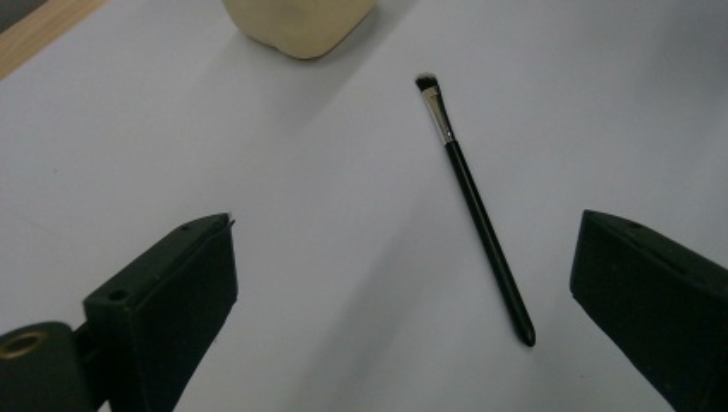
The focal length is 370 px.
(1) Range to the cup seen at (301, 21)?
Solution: 0.203 m
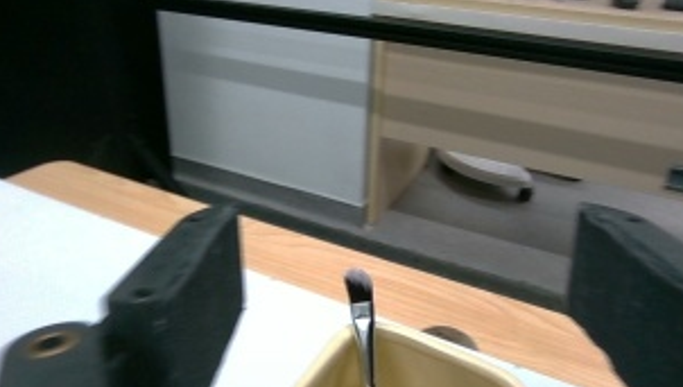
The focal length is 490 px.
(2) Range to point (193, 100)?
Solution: 1.765 m
